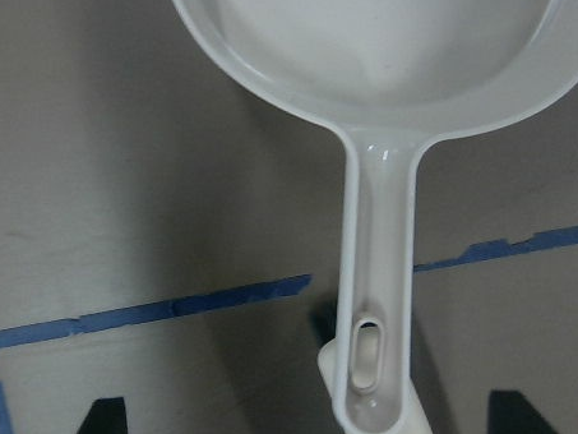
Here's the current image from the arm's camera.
> what is the distance from camera to the surface at (491,193) minus the distance to the surface at (403,347)
I need it in inches.
About 3.1 inches
> Looking at this photo, what's the depth of the surface at (480,329) (inches)?
About 13.6 inches
> Estimate the distance that separates the surface at (315,169) and the surface at (480,329). I need it in inches.
About 5.2 inches
> the camera and the surface at (559,4) less than 24 inches apart? Write 1 for yes and 0 for no.
1
> Depth of the surface at (373,190) from the viewer (inches)?
About 10.1 inches
> How far from the surface at (491,193) is the surface at (559,4) (inches)?
About 4.1 inches
> The surface at (315,169) is how far from the camera (inches)?
About 12.8 inches
